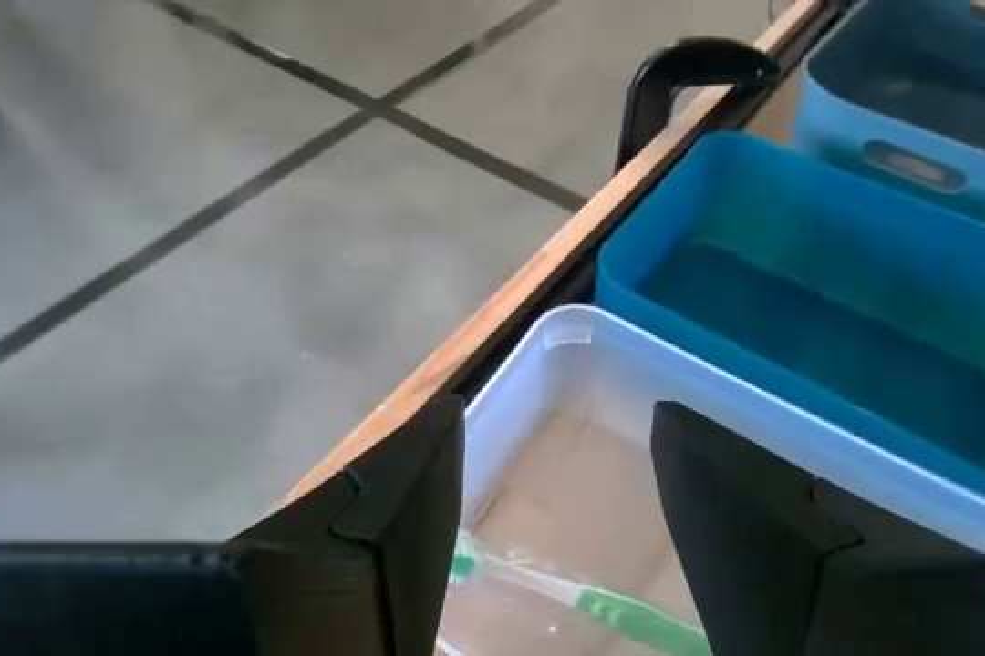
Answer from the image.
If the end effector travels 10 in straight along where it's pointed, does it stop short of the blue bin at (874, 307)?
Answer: Nope
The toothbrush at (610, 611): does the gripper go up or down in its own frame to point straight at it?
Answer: Down
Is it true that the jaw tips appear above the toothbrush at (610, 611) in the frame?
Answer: Yep
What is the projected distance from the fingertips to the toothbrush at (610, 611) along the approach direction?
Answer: 7.0 cm
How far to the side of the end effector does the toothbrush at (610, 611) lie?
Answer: 2.7 cm right
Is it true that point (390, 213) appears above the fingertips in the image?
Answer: Yep
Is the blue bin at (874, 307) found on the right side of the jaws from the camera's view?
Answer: Yep
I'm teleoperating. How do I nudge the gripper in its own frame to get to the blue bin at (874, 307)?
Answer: 17.2 cm right, 3.2 cm down, 18.4 cm forward
